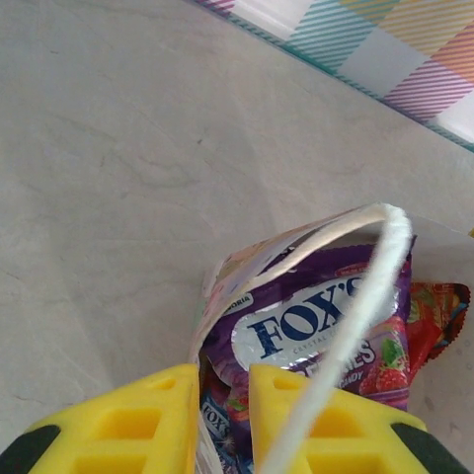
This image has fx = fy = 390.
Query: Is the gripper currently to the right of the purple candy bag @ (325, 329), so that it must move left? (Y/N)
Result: N
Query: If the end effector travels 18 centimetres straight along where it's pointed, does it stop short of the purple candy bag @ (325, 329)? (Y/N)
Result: N
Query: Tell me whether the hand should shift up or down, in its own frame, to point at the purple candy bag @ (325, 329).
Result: down
